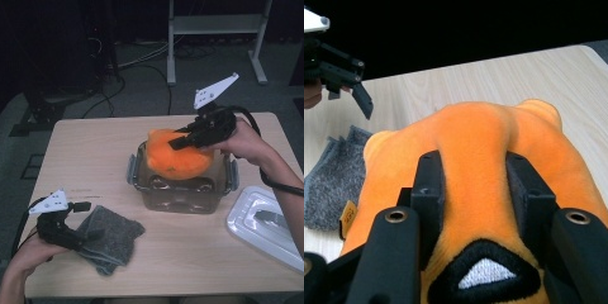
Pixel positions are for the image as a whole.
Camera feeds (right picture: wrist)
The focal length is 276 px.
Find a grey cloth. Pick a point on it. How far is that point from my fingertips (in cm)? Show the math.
Where the fingertips would meet: at (464, 168), depth ≈ 11.2 cm
Grey cloth: at (331, 184), depth ≈ 33.8 cm
Forward = object depth − fingertip depth = 33.8 − 11.2 = 22.6 cm
Right of the fingertips ≈ -14.7 cm
Down from the fingertips ≈ 3.3 cm
Straight-line distance = √(forward² + right² + down²) = √(22.6² + (-14.7)² + 3.3²) = 27.2 cm
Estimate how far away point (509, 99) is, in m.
0.478
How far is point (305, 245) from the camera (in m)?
0.341
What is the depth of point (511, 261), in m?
0.077
